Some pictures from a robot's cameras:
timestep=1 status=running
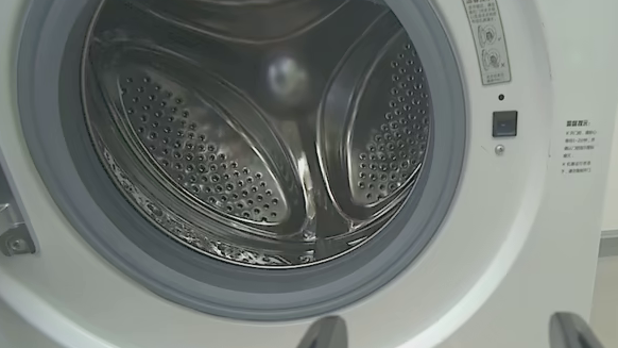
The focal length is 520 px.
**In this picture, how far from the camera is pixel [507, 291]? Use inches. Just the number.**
18.3

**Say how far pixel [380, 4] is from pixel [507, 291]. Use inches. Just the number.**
10.8

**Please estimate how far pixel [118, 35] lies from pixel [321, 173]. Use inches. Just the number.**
7.3

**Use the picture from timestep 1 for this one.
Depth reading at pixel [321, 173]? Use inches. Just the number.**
19.0

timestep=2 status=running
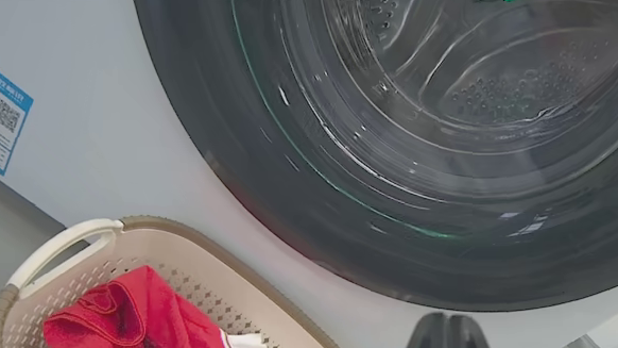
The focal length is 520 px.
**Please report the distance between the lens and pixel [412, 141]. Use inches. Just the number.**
18.0

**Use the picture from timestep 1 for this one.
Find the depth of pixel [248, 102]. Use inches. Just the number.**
18.8

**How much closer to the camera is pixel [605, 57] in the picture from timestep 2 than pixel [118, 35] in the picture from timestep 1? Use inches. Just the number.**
3.4

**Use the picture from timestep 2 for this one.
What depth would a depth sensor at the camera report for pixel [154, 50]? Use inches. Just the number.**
17.4

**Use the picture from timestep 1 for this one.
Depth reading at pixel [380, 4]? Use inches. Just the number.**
16.6

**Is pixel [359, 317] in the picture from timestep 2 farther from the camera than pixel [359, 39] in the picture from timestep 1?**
Yep

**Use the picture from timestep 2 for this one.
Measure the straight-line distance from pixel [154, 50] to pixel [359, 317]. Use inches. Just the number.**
11.9

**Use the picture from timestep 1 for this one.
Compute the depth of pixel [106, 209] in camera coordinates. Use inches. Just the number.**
18.2

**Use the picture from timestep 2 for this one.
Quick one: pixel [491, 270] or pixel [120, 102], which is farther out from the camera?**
pixel [120, 102]

